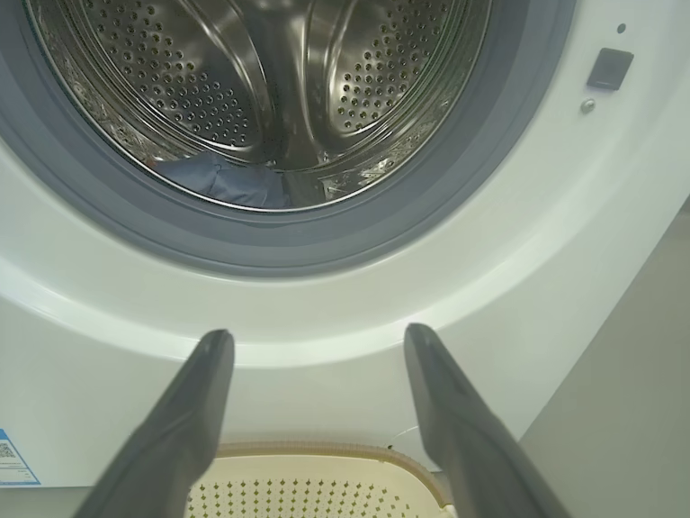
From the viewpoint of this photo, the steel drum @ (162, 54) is 20.4 in away.
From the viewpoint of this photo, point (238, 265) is 12.7 in away.
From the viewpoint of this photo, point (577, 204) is 12.5 in away.
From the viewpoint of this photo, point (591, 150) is 12.0 in away.
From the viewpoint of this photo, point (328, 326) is 14.3 in away.
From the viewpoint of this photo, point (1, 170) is 10.1 in away.
